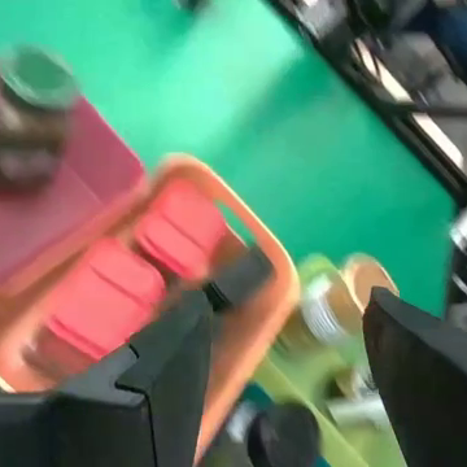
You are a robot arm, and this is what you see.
Does the end effector have to travel left to line up with the orange tray located at (x=3, y=315)? Write 1 for yes and 0 for no. 1
Does the end effector have to travel left to line up with the dark jar located at (x=38, y=91)? Write 1 for yes and 0 for no. 1
what's the forward distance to the orange tray located at (x=3, y=315) from the fingertips along the gripper's pointing direction
(in mm) A rough figure will do. 129 millimeters ahead.
How much approach distance remains between the fingertips and the dark jar located at (x=38, y=91), in mm? A rough figure will do. Estimated 158 millimeters.
